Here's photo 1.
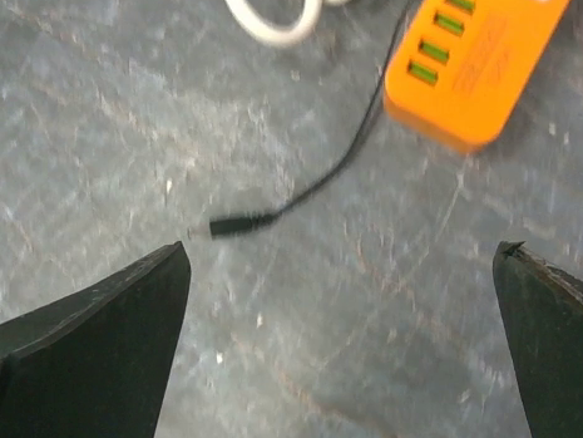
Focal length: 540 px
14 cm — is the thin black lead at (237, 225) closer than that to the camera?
No.

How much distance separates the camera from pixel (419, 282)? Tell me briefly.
About 22.9 cm from the camera.

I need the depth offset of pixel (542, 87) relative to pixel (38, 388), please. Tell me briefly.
By about 13.9 cm.

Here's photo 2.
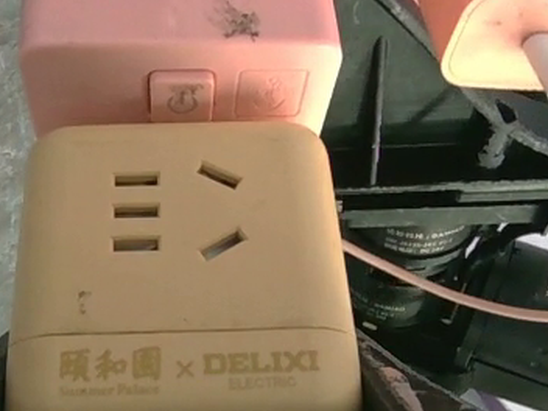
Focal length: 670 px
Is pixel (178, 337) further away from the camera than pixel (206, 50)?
No.

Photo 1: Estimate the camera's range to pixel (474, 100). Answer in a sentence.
It's roughly 19.7 cm from the lens.

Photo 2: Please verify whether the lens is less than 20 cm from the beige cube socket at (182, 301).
Yes.

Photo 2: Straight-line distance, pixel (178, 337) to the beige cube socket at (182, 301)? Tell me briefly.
Close to 0.6 cm.

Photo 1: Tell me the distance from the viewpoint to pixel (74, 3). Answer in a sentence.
It's about 26.0 cm away.

